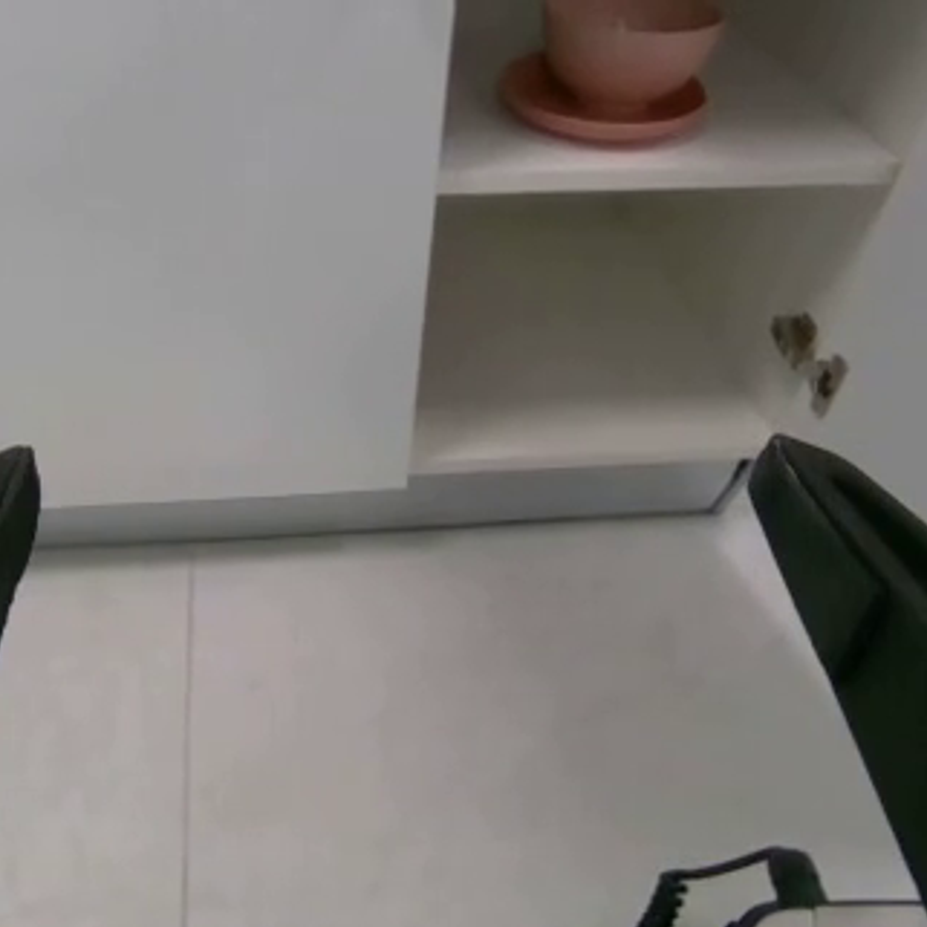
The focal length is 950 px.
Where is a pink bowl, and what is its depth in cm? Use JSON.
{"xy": [630, 47], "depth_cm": 71.9}
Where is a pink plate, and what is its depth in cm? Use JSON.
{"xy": [541, 102], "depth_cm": 76.0}
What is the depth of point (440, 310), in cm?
103.3
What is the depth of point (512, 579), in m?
0.944
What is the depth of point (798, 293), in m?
0.864
